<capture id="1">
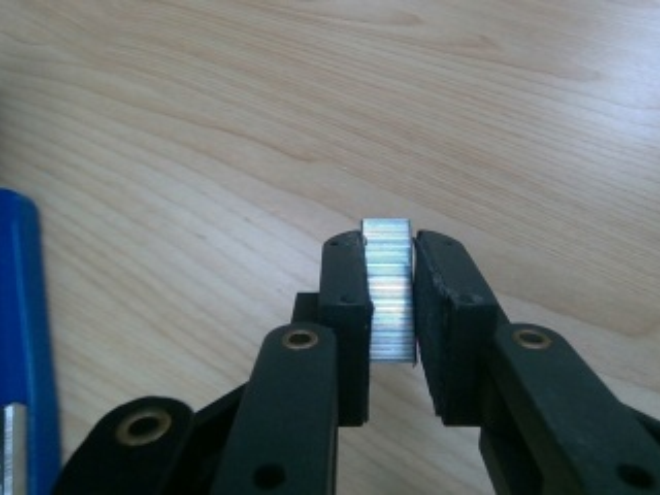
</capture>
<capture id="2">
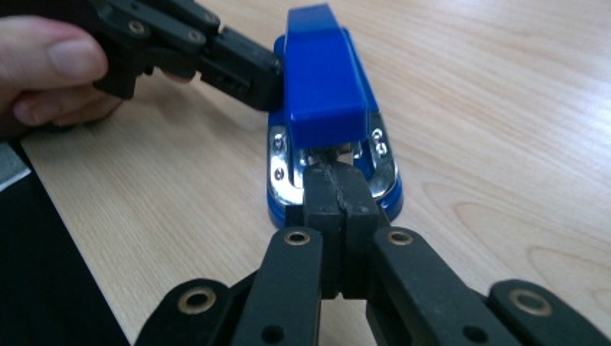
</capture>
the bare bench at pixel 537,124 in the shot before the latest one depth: 17.5 cm
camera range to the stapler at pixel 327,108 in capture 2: 9.1 cm
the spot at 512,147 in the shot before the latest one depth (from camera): 17.0 cm
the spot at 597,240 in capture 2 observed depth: 11.7 cm
